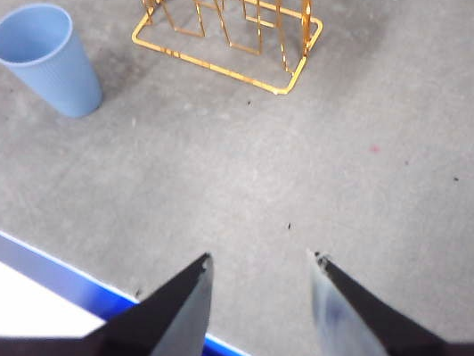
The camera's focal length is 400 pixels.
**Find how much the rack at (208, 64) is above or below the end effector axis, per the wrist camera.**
Up: 30 mm.

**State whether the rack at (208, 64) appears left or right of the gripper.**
Left.

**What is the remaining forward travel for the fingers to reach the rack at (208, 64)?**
~412 mm.

